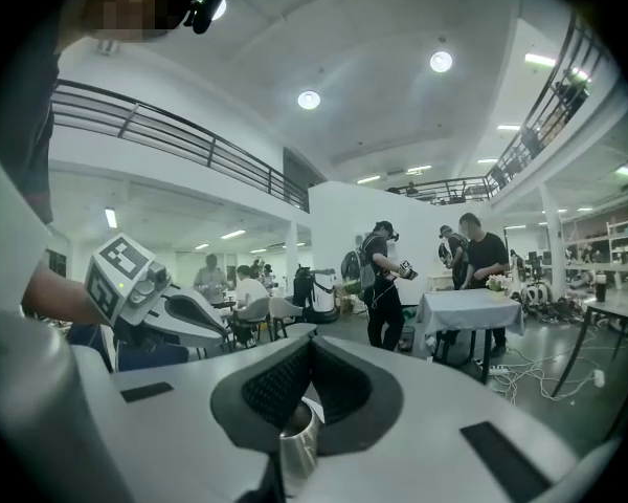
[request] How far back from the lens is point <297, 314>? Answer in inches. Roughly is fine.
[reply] 80
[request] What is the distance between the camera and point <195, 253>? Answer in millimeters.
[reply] 5861
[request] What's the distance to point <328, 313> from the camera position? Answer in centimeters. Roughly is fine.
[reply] 333
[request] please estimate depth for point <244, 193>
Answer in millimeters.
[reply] 3141
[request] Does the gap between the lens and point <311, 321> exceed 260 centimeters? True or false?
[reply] True.
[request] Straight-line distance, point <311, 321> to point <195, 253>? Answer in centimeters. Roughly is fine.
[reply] 590
